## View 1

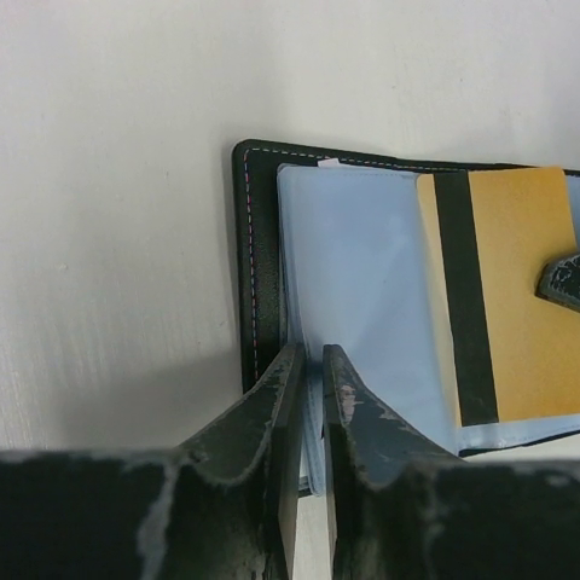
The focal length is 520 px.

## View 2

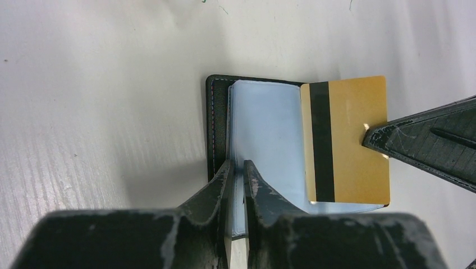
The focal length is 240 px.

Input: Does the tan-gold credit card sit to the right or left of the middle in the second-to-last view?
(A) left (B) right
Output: (B)
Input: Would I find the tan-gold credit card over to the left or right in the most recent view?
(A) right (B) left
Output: (A)
